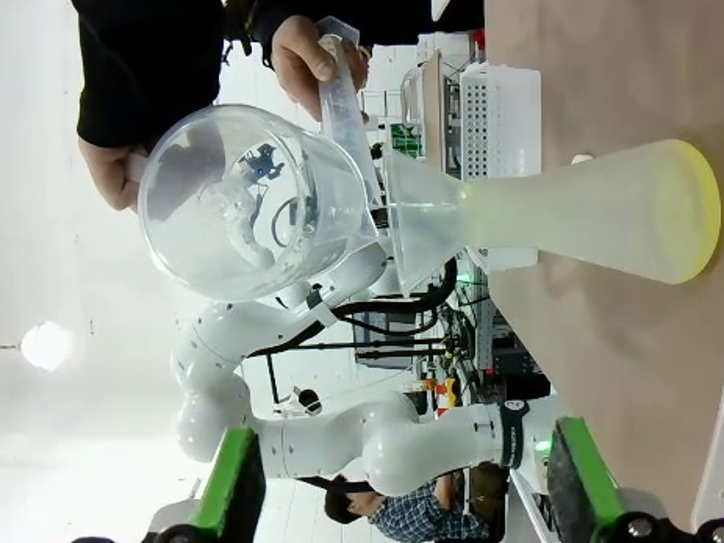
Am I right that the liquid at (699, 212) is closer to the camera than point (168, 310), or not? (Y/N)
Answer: Y
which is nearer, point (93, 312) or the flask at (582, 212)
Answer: Between point (93, 312) and the flask at (582, 212), the one that comes first in depth is the flask at (582, 212).
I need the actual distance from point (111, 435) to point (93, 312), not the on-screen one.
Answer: The 3D distance between point (111, 435) and point (93, 312) comes to 1.15 meters.
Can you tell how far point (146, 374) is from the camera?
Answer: The distance between the lens and point (146, 374) is 5.08 meters.
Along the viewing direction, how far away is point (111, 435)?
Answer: Looking through the camera, point (111, 435) is about 4.56 meters away.
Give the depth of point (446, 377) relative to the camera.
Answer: Point (446, 377) lies at roughly 2.47 meters from the camera.
